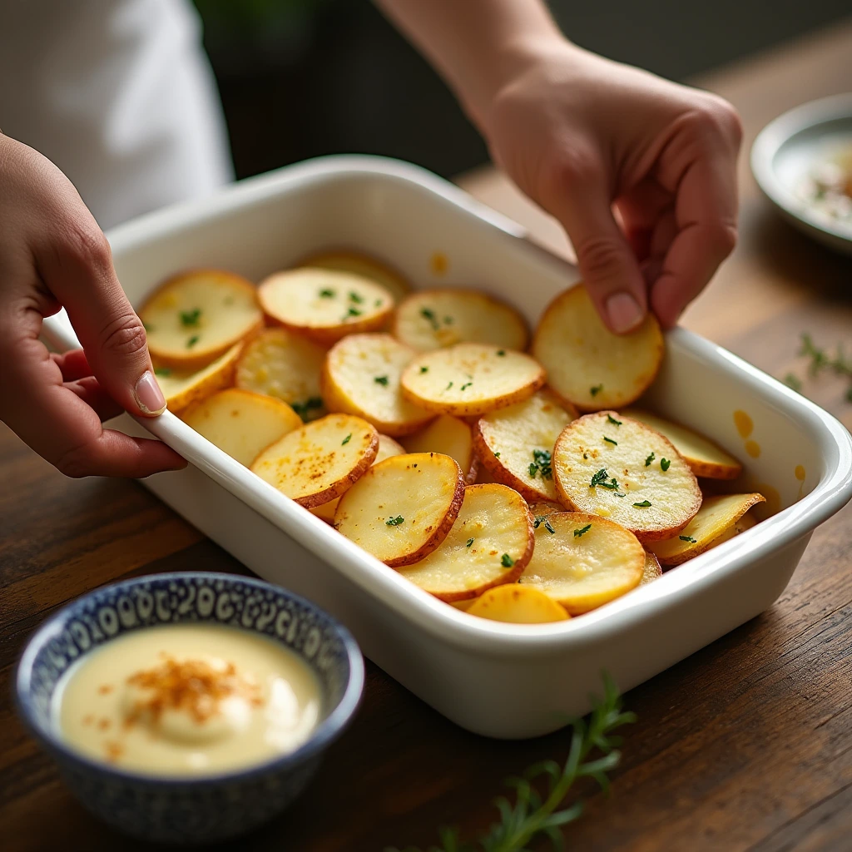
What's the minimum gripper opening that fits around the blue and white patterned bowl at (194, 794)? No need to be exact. Roughly 11 centimetres.
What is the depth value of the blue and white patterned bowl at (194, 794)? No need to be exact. Maybe 47 centimetres.
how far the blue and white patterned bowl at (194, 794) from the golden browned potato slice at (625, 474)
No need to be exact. Looks like 25 centimetres.
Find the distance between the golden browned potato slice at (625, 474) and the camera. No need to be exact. That's 65 centimetres.
